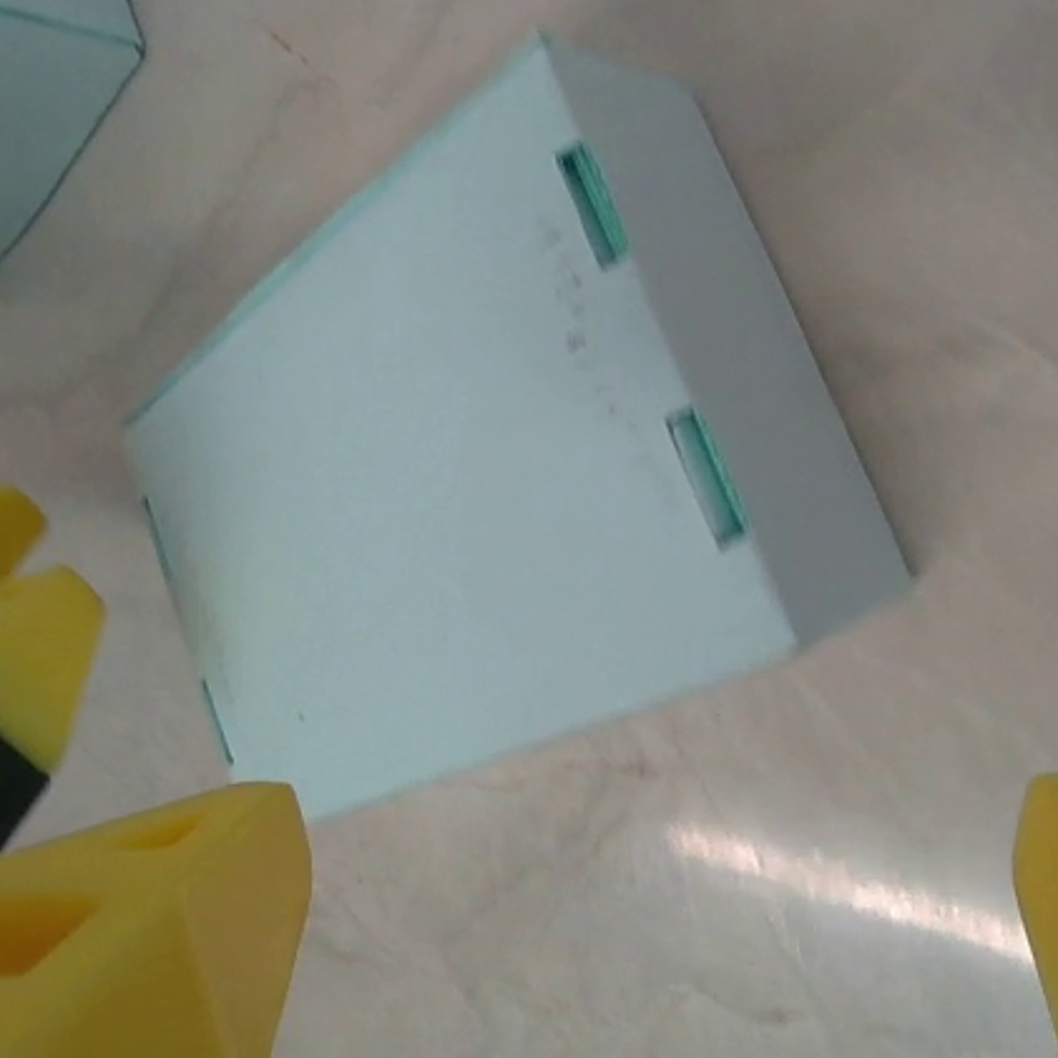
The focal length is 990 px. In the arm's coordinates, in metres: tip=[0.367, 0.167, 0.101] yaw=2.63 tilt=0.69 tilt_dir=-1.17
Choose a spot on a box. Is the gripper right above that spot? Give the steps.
Box: at (506, 478)
Going straight down, the gripper lands at: (945, 637)
Error right in the image ≈ -0.060 m
Error up in the image ≈ 0.028 m
Image right, in the arm's axes = (cos(yaw), sin(yaw)) = (cos(2.63), sin(2.63)) = (-0.872, 0.490)
Image up, in the arm's axes = (-sin(yaw), cos(yaw)) = (-0.490, -0.872)
Move = error right · image right + error up · image up = -0.060 · (-0.872, 0.490) + 0.028 · (-0.490, -0.872) = (0.039, -0.054) m
New position = tip + move = (0.367, 0.167) + (0.039, -0.054) = (0.406, 0.113) m
Length of the move = √(0.039² + (-0.054)²) = 0.067 m
Lined up (within 0.02 m)? 0.067 ≥ 0.02, so no
